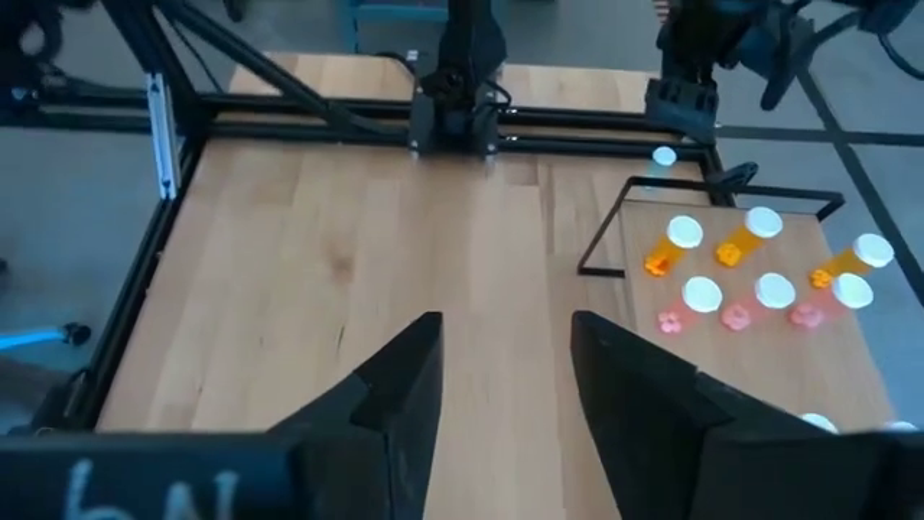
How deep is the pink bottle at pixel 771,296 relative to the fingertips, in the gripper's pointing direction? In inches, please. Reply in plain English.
The forward distance from the fingertips along the tool axis to the pink bottle at pixel 771,296 is 8.4 inches.
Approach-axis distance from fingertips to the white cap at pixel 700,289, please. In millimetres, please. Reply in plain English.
Projected onto the approach axis, the distance from the fingertips to the white cap at pixel 700,289 comes to 217 millimetres.
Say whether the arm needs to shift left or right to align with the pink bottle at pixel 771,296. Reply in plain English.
For alignment with the pink bottle at pixel 771,296, the direction of travel is right.
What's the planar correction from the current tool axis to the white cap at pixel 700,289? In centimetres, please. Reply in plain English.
Aligning the claw with the white cap at pixel 700,289 in the end effector's frame takes 16.8 centimetres right and 8.8 centimetres down.
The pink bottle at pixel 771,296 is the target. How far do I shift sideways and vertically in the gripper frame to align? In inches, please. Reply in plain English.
Aligning the claw with the pink bottle at pixel 771,296 in the end effector's frame takes 8.7 inches right and 3.6 inches down.
